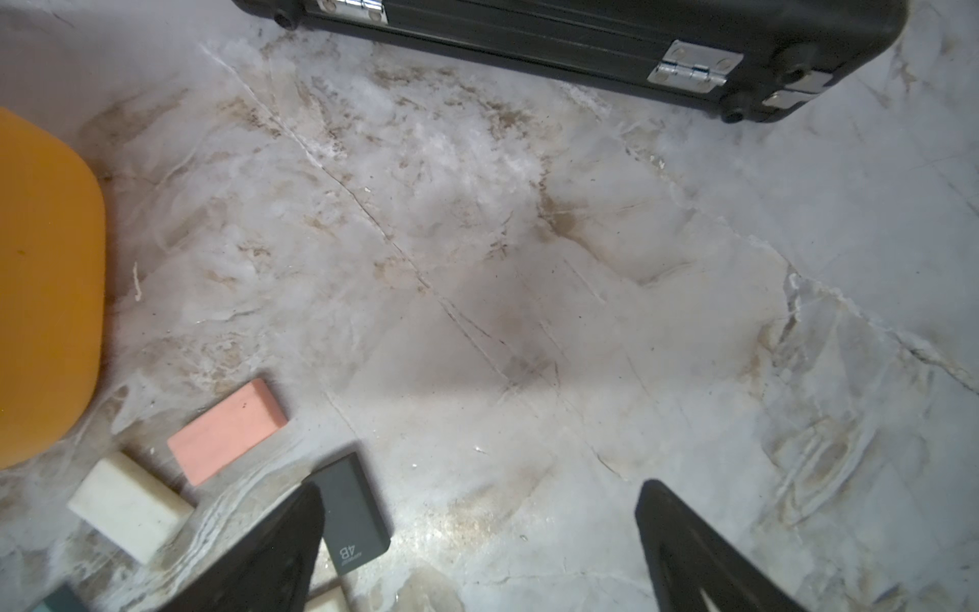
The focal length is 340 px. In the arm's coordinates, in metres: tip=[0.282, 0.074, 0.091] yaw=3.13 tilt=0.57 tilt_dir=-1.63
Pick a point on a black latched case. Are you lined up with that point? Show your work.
Black latched case: at (736, 58)
Where the gripper would land: (479, 430)
Gap right in the image ~ 0.110 m
Gap up in the image ~ 0.158 m
Image right, in the arm's axes = (cos(yaw), sin(yaw)) = (cos(3.13), sin(3.13)) = (-1.000, 0.012)
Image up, in the arm's axes = (-sin(yaw), cos(yaw)) = (-0.012, -1.000)
Move = gap right * image right + gap up * image up = 0.110 * (-1.000, 0.012) + 0.158 * (-0.012, -1.000) = (-0.112, -0.157) m
Target = tip + move = (0.282, 0.074) + (-0.112, -0.157) = (0.170, -0.083) m
Length of the move = sqrt((-0.112)**2 + (-0.157)**2) = 0.193 m
Lined up (within 0.02 m)? 0.193 >= 0.02, so no
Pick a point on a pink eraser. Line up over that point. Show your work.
Pink eraser: at (219, 436)
Where the gripper would land: (479, 430)
Gap right in the image ~ -0.120 m
Gap up in the image ~ 0.000 m
Image right, in the arm's axes = (cos(yaw), sin(yaw)) = (cos(3.13), sin(3.13)) = (-1.000, 0.012)
Image up, in the arm's axes = (-sin(yaw), cos(yaw)) = (-0.012, -1.000)
Move = gap right * image right + gap up * image up = -0.120 * (-1.000, 0.012) + 0.000 * (-0.012, -1.000) = (0.120, -0.001) m
Target = tip + move = (0.282, 0.074) + (0.120, -0.001) = (0.402, 0.073) m
Length of the move = sqrt(0.120**2 + (-0.001)**2) = 0.120 m
Lined up already (within 0.02 m)? 0.120 >= 0.02, so no
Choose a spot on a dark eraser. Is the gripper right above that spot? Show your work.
Dark eraser: at (355, 532)
Where the gripper would land: (479, 430)
Gap right in the image ~ -0.057 m
Gap up in the image ~ -0.040 m
Image right, in the arm's axes = (cos(yaw), sin(yaw)) = (cos(3.13), sin(3.13)) = (-1.000, 0.012)
Image up, in the arm's axes = (-sin(yaw), cos(yaw)) = (-0.012, -1.000)
Move = gap right * image right + gap up * image up = -0.057 * (-1.000, 0.012) + (-0.040) * (-0.012, -1.000) = (0.057, 0.039) m
Target = tip + move = (0.282, 0.074) + (0.057, 0.039) = (0.339, 0.113) m
Length of the move = sqrt(0.057**2 + 0.039**2) = 0.069 m
Lined up (within 0.02 m)? 0.069 >= 0.02, so no
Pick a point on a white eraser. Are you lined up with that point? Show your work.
White eraser: at (124, 502)
Where the gripper would land: (479, 430)
Gap right in the image ~ -0.159 m
Gap up in the image ~ -0.027 m
Image right, in the arm's axes = (cos(yaw), sin(yaw)) = (cos(3.13), sin(3.13)) = (-1.000, 0.012)
Image up, in the arm's axes = (-sin(yaw), cos(yaw)) = (-0.012, -1.000)
Move = gap right * image right + gap up * image up = -0.159 * (-1.000, 0.012) + (-0.027) * (-0.012, -1.000) = (0.159, 0.025) m
Target = tip + move = (0.282, 0.074) + (0.159, 0.025) = (0.441, 0.099) m
Length of the move = sqrt(0.159**2 + 0.025**2) = 0.161 m
Lined up (within 0.02 m)? 0.161 >= 0.02, so no
